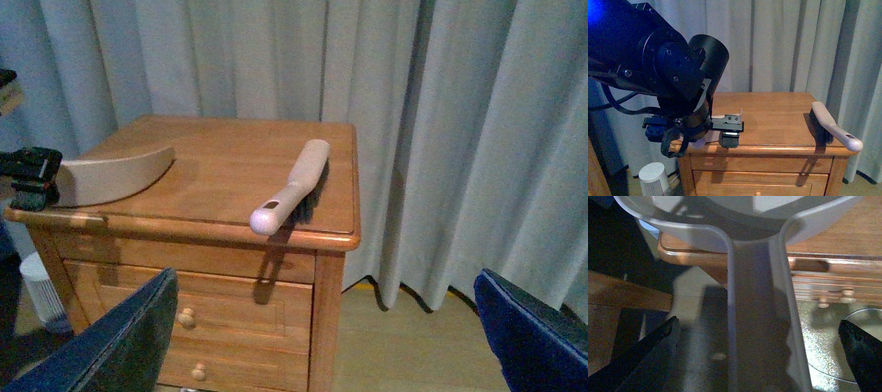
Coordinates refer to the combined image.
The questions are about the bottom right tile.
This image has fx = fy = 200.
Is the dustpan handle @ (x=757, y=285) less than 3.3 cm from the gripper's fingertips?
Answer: yes
